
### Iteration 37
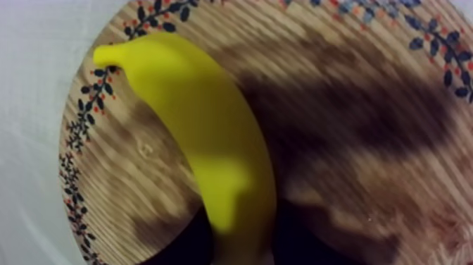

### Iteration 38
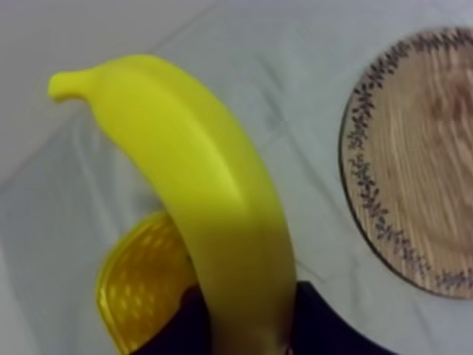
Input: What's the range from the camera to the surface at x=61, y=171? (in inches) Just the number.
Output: 21.0
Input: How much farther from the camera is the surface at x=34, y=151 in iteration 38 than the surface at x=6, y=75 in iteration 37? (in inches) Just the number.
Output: 13.5
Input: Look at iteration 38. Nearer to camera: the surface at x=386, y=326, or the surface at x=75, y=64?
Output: surface at x=386, y=326
